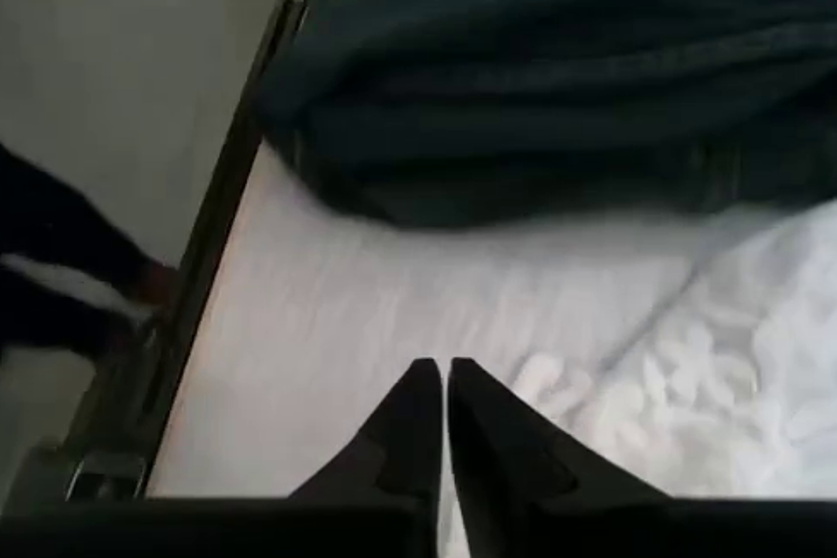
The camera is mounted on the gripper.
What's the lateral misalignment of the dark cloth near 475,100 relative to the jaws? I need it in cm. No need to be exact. Roughly 3 centimeters to the right.
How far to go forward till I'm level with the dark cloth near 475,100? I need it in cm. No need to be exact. Approx. 17 centimeters.
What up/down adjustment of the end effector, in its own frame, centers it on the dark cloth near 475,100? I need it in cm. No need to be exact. Target offset 5 centimeters up.
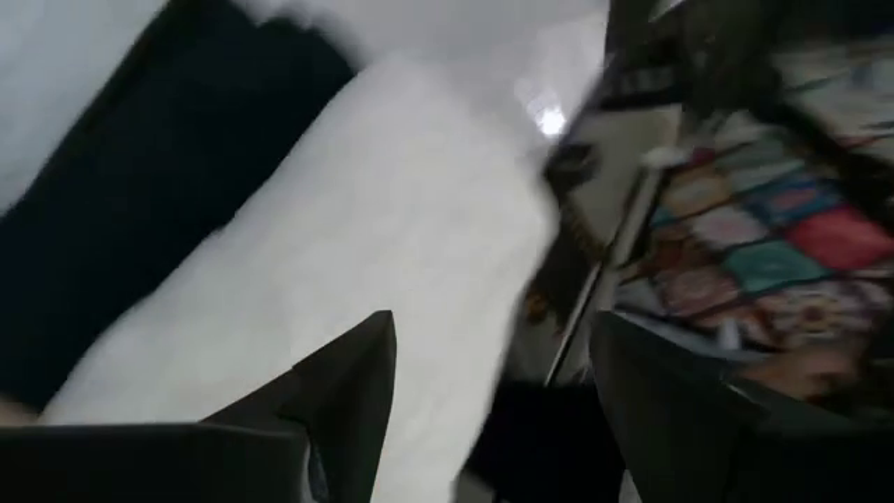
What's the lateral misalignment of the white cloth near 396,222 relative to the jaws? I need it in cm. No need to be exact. Roughly 4 centimeters to the left.
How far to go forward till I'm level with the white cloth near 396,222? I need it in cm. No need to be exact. Approx. 16 centimeters.
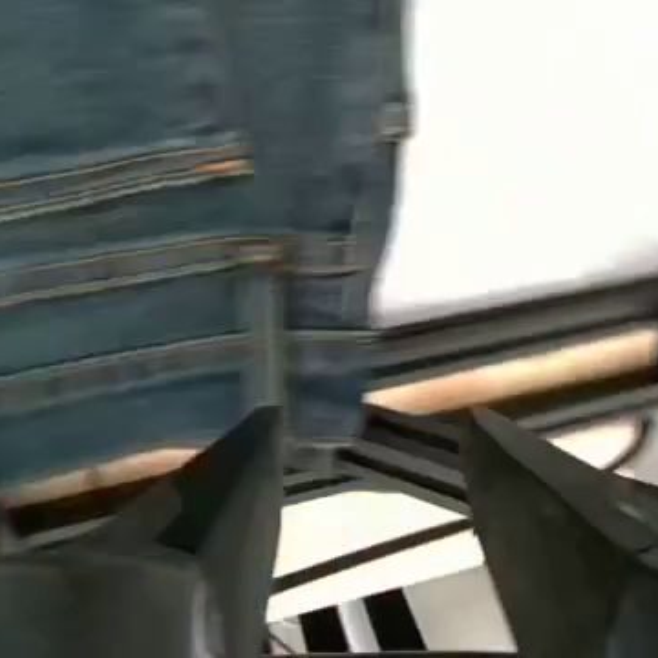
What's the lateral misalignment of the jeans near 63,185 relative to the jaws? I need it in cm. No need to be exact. Roughly 10 centimeters to the left.
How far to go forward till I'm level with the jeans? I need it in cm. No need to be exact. Approx. 11 centimeters.
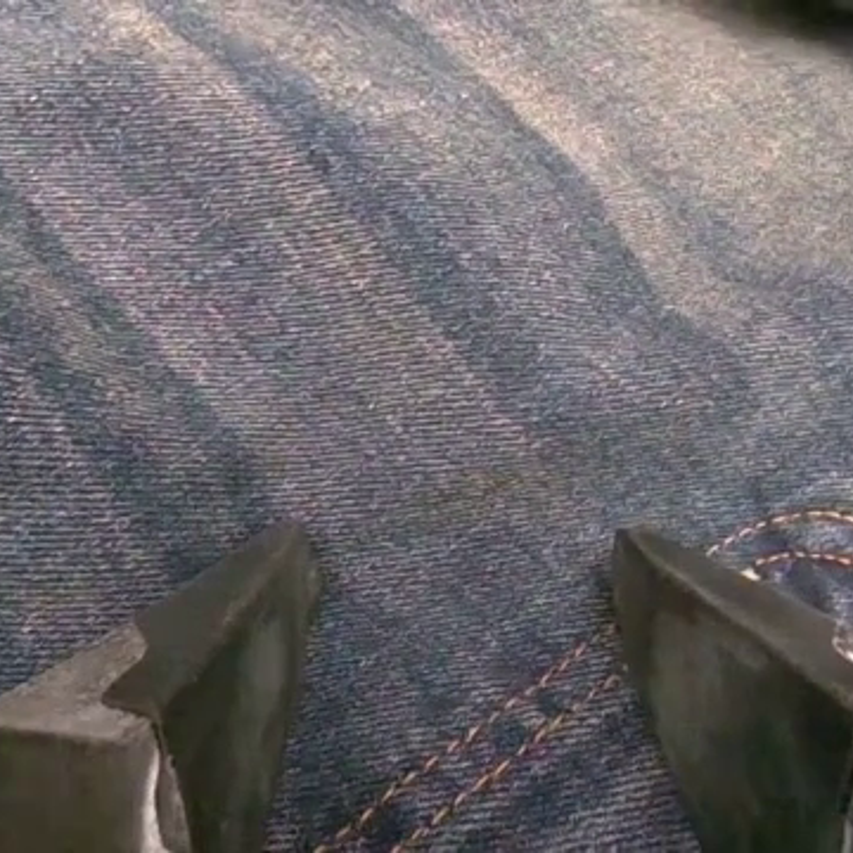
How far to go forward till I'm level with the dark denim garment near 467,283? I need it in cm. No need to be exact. Approx. 3 centimeters.
